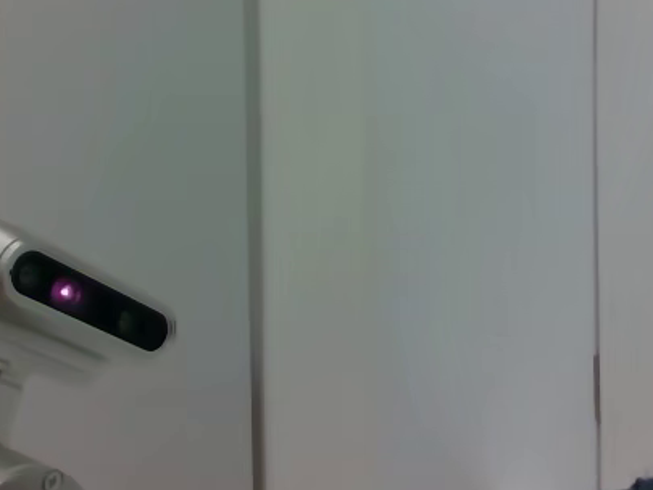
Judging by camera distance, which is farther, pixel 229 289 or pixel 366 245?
pixel 229 289

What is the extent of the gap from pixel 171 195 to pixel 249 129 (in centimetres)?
14.7

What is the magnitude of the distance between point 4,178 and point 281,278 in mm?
414

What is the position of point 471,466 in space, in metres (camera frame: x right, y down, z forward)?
(0.118, 0.181, 0.816)

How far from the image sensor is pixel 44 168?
4.469 feet

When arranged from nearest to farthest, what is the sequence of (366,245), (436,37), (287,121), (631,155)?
(631,155)
(436,37)
(366,245)
(287,121)

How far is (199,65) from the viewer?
1.39m

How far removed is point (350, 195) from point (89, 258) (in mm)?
506

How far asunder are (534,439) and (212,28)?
864mm

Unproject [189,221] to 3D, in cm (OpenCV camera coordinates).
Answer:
(-19.8, -3.4, 140.6)

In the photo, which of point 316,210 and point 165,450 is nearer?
point 316,210

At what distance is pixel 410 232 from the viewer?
898mm

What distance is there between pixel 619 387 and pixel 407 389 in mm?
320

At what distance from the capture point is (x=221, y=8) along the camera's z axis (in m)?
1.39

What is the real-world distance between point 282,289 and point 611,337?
28.52 inches

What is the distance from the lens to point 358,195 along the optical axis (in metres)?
1.01

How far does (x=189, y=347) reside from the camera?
1.42 m

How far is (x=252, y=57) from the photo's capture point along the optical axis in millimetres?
1397

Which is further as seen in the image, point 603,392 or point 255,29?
point 255,29

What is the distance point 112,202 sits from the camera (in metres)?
1.38

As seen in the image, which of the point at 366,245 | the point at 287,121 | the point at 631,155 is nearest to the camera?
the point at 631,155

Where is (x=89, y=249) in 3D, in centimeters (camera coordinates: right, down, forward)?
(-33.7, 0.6, 138.4)

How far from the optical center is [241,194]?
1416mm
